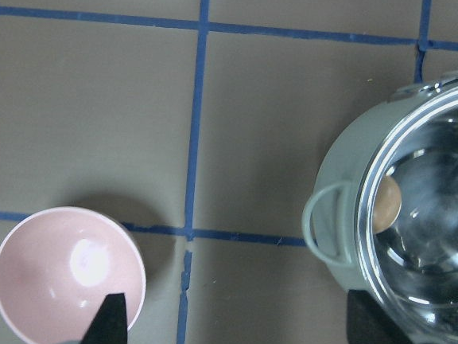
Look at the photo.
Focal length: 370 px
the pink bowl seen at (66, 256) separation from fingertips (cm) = 32.1
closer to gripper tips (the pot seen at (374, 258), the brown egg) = pot
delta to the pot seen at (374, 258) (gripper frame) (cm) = right: 12.1; down: 2.6; forward: 12.9
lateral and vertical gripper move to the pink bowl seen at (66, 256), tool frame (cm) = left: 17.4; down: 7.1
